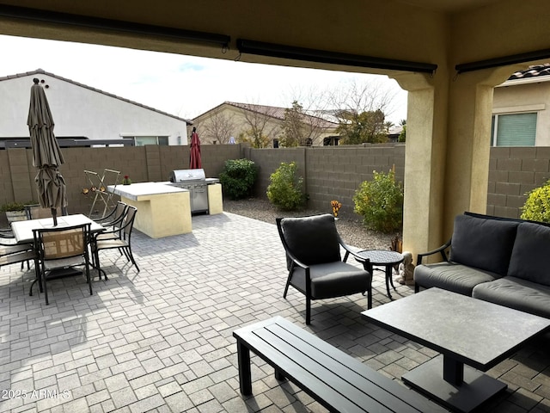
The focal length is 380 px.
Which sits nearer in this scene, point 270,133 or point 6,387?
point 6,387

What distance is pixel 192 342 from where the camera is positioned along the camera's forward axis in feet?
12.2

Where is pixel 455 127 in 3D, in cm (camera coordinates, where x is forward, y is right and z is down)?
(505, 237, -104)

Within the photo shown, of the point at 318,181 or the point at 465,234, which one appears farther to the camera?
the point at 318,181

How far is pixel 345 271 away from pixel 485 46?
3157 mm

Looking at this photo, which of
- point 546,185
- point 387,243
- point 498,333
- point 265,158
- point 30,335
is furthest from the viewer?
point 265,158

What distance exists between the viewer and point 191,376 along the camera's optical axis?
315 centimetres

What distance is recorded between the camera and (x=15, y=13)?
96.4 inches

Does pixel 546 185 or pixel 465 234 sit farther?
pixel 546 185

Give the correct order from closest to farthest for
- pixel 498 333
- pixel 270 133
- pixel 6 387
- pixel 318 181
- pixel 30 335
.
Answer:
pixel 498 333 < pixel 6 387 < pixel 30 335 < pixel 318 181 < pixel 270 133

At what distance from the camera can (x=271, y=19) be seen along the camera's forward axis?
3.52 metres

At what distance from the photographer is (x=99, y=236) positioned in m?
6.04

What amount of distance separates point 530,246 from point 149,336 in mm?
3881

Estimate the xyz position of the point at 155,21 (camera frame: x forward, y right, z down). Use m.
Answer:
(2.98, -0.93, -1.44)

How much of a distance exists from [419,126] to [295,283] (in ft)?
8.87

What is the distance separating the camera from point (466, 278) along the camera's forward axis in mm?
3873

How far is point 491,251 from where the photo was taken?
13.4ft

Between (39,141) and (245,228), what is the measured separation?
15.0ft

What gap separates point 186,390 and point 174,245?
4671 mm

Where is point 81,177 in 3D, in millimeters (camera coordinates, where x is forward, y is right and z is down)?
(10406, -5263, -782)

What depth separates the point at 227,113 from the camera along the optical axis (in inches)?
963

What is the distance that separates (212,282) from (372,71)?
3434 millimetres

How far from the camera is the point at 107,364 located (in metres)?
3.36
